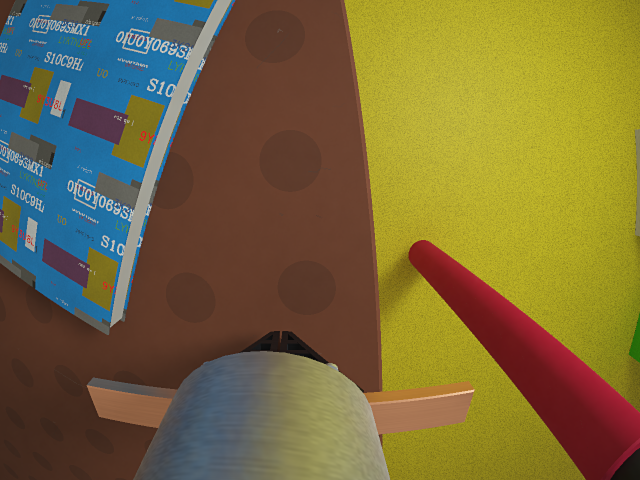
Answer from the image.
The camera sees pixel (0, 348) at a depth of 16.4 cm.
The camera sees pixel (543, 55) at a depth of 84.9 cm.
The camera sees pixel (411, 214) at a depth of 97.2 cm.
